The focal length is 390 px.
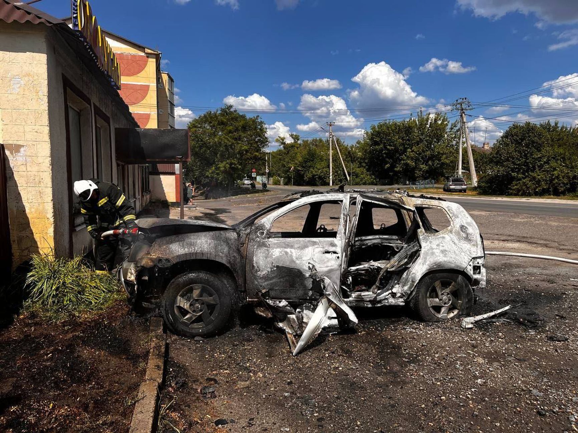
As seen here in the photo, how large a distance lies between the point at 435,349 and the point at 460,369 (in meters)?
0.43

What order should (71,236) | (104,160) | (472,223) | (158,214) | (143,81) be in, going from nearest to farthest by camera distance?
1. (472,223)
2. (71,236)
3. (104,160)
4. (158,214)
5. (143,81)

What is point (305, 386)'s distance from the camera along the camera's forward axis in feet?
11.3

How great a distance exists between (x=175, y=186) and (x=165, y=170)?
50.2 inches

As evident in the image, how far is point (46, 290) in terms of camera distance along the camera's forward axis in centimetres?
485

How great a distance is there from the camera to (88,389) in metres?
3.19

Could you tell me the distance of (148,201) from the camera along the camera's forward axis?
23.3m

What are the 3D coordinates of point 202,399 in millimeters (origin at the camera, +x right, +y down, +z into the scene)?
(-700, 1490, 3197)

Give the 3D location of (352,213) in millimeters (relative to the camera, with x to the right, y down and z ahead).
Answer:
(812, -34, 5027)

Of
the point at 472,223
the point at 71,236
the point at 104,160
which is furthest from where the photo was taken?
the point at 104,160

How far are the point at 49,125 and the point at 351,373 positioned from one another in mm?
5108

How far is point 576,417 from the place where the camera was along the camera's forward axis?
2926 millimetres

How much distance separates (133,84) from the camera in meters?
24.0

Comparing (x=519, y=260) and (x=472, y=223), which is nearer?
(x=472, y=223)

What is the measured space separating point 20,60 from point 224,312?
4.47 m

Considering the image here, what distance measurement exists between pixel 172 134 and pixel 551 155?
29.2 meters

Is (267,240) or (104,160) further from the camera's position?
(104,160)

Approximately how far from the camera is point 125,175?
14.0 m

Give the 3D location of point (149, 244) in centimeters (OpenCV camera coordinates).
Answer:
(-161, 33, 455)

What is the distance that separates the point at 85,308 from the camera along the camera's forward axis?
4852 mm

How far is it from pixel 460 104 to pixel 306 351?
48.6 m

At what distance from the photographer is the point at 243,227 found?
4543 mm

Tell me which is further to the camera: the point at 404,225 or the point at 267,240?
the point at 404,225
